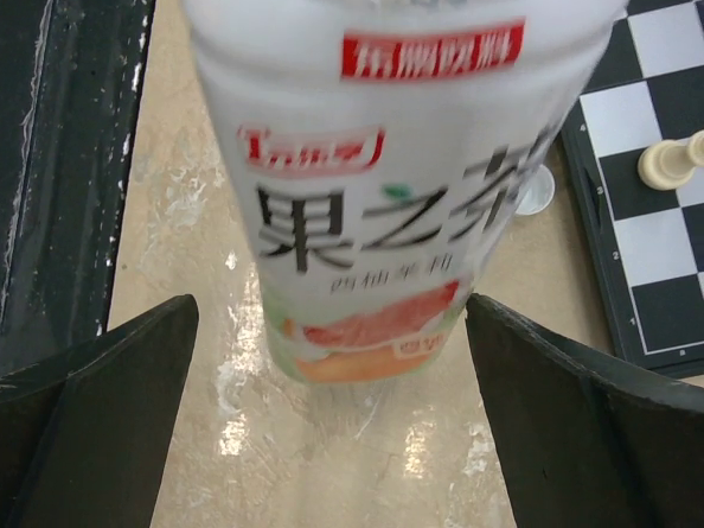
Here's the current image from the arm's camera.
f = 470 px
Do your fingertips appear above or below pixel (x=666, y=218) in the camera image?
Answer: below
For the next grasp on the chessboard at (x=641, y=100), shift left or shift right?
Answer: right
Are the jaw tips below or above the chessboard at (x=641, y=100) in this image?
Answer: below
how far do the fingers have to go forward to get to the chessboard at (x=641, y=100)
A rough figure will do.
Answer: roughly 14cm
